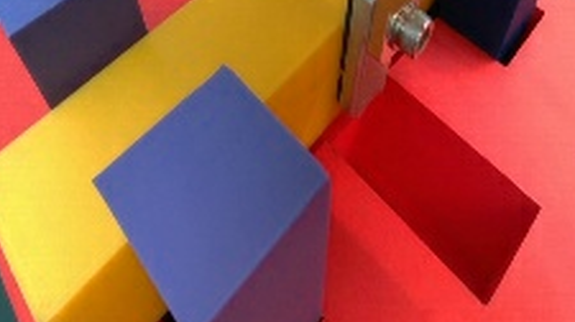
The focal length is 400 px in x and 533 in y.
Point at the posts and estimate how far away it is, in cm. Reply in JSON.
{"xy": [226, 221], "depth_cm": 6.5}
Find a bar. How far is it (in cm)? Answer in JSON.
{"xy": [190, 37], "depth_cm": 11.1}
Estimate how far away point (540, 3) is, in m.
0.168
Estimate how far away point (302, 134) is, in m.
0.128
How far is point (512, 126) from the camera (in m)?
0.140
